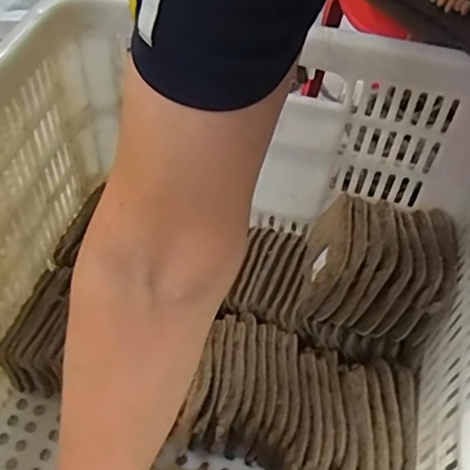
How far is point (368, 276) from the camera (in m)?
0.485
